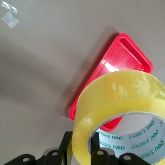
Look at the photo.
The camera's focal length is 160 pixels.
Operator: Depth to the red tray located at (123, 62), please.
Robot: That's 60.0 centimeters.
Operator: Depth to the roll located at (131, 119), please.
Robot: That's 77.3 centimeters.
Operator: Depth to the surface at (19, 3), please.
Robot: That's 36.4 centimeters.
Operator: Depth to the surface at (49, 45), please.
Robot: That's 43.6 centimeters.
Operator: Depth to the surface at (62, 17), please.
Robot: That's 42.5 centimeters.
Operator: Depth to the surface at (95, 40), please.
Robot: That's 50.5 centimeters.
